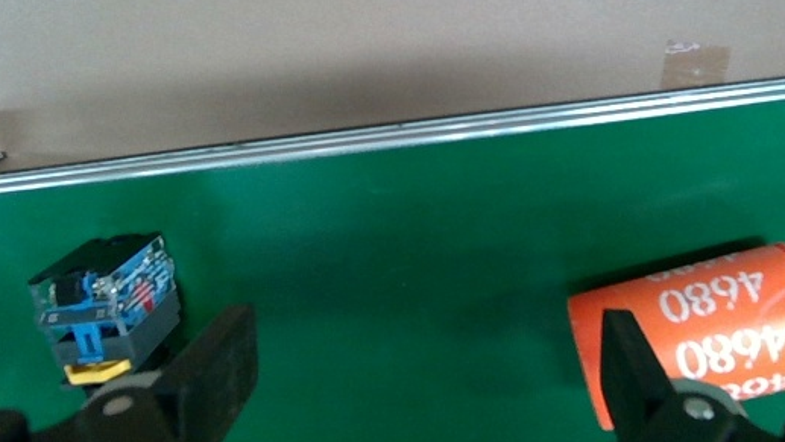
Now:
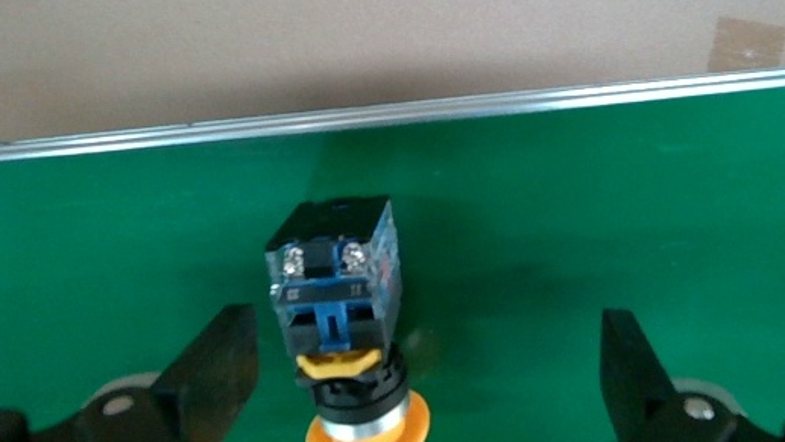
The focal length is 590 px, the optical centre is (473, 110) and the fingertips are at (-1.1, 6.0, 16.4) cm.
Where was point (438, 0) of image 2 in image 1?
[418, 32]
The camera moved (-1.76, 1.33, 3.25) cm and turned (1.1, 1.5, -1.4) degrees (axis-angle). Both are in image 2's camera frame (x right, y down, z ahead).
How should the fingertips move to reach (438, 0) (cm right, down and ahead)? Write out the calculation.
Same point in image 1: (418, 32)
Lens distortion: small
Without the rotation = (418, 32) rotated by (-1.1, -1.5, 1.4) degrees = (404, 42)
Shift in y = 42 - 0 = 42 px
Pixels from centre = 42 - 110 = -68 px
Depth = (focal length * move down - pixels from centre * move ahead) / shift = (590 * 1.33 - (-68) * 3.25) / 42 = (784.7 - (-221)) / 42 = 1005.7 / 42 = 23.9 cm
Right of the camera = (x - centre x) * depth / focal length = (438 - 473) * 23.9 / 590 = -1.4 cm
Down from the camera = (y - centre y) * depth / focal length = (0 - 110) * 23.9 / 590 = -4.5 cm
Offset = (right, down, depth) - fingertips = (-1.4, -4.5, 23.9) - (-1.1, 6.0, 16.4) = (-0.3, -10.5, 7.5) cm
Would the fingertips close on that exact spot? no
